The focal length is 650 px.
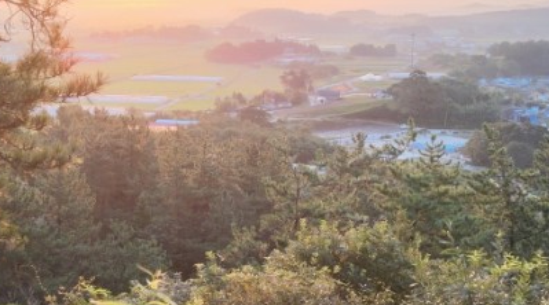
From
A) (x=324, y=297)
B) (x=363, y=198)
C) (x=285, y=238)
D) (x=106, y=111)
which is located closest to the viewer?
(x=324, y=297)

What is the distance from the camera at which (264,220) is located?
22.8m

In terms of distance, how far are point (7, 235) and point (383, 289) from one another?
7.70 meters

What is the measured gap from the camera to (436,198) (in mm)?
20132

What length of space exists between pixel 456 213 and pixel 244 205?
9842 millimetres

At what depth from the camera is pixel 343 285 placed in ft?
39.1

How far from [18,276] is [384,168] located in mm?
14602

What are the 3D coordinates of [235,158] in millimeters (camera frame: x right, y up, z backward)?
(-1744, -293, -29224)

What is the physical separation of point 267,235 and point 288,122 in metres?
41.5

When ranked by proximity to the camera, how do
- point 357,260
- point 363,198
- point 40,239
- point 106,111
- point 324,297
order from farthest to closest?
point 106,111
point 363,198
point 40,239
point 357,260
point 324,297

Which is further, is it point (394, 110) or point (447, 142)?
point (394, 110)

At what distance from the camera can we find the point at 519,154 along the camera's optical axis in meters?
45.2

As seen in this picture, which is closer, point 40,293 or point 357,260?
point 357,260

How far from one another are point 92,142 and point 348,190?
39.2 ft

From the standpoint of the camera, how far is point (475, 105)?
220ft

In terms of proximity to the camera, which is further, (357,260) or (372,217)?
(372,217)

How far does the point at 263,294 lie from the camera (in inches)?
338

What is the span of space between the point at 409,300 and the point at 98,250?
14697 mm

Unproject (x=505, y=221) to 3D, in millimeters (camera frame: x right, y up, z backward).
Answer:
(6562, -1985, -18557)

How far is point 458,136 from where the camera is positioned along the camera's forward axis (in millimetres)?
59599

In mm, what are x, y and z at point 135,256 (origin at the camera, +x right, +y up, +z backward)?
(-4771, -3571, -22024)

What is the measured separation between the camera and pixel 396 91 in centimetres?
7207

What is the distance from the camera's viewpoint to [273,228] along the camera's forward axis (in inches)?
911
